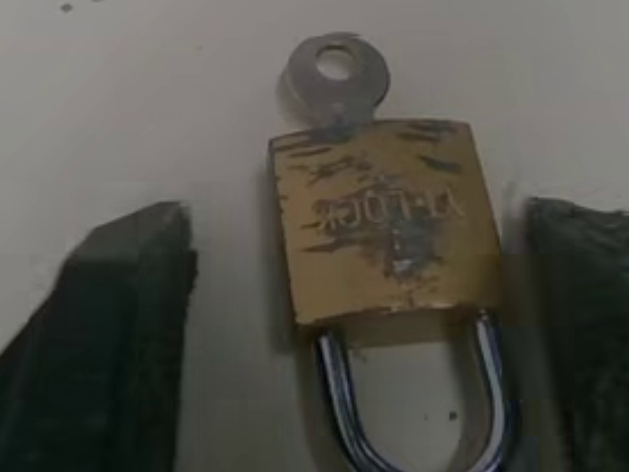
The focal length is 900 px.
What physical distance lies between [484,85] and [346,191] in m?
0.029

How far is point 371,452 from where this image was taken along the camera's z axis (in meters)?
0.093

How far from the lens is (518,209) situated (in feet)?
0.357

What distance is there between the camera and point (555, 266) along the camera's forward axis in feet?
0.315

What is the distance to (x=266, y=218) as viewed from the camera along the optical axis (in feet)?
0.352

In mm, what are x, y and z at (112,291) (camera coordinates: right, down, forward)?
(-17, 5, 78)

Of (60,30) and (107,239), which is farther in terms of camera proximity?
(60,30)

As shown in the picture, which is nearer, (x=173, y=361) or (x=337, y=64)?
(x=173, y=361)

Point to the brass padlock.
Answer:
(389, 221)

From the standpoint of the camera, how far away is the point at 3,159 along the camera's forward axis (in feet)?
0.356

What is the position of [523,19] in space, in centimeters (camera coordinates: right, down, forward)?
(2.9, -3.0, 12.1)

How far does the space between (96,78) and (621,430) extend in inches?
2.92

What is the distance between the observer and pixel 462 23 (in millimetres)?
120

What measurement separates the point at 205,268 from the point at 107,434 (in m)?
0.041

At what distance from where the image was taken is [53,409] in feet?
0.215

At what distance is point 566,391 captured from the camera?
0.305 ft

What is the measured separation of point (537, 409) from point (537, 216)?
0.021m
